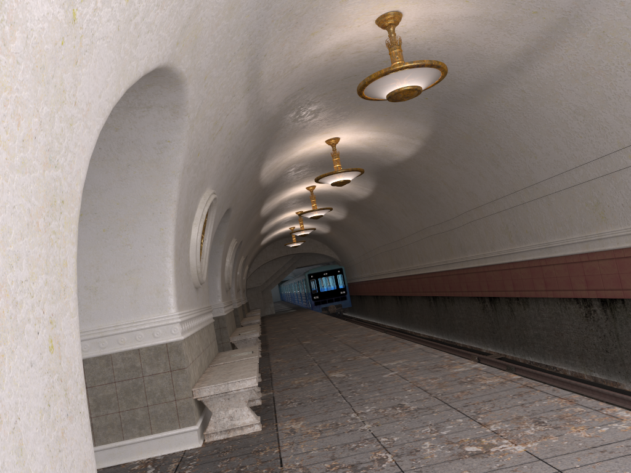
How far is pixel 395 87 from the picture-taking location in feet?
19.1

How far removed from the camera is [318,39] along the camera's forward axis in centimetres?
595

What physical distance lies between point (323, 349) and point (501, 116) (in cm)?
526

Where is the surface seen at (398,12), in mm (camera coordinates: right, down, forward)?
(914, -2451, 5980)

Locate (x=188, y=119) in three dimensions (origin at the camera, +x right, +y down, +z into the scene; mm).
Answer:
(-1037, -952, 4455)

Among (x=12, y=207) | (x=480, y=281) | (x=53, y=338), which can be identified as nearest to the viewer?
(x=12, y=207)

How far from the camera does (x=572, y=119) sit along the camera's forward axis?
279 inches

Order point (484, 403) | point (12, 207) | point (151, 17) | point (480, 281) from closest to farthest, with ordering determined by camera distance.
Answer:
point (12, 207) < point (151, 17) < point (484, 403) < point (480, 281)

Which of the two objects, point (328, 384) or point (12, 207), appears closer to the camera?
point (12, 207)

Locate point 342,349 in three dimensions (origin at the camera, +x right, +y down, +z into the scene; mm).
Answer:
(485, 2048, 9896)

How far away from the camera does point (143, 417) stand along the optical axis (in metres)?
4.93

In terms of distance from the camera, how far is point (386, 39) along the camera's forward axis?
664 centimetres

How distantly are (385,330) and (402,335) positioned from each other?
2.28 m

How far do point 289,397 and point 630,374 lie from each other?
492cm

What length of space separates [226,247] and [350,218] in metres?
9.47

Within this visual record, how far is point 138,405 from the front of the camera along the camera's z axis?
4.94m

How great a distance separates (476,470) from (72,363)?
235 cm

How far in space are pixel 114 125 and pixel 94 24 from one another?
2129 millimetres

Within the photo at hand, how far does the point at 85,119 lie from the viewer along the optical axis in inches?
95.6

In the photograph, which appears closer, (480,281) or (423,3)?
(423,3)

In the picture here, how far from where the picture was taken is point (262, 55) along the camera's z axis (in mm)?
5288

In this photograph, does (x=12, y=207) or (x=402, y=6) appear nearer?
(x=12, y=207)

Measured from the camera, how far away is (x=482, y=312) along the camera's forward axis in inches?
493
